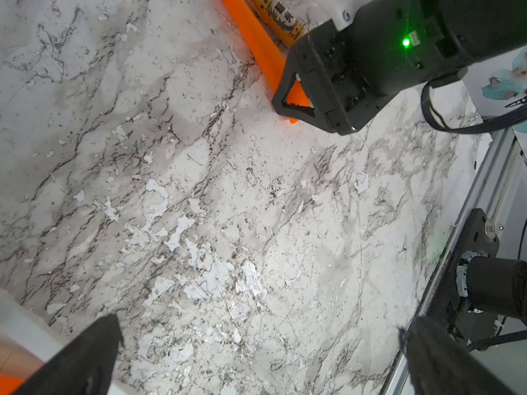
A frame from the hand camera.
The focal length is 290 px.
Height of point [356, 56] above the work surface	12 cm.
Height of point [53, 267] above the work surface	0 cm.
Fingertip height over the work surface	14 cm.
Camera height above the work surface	23 cm.
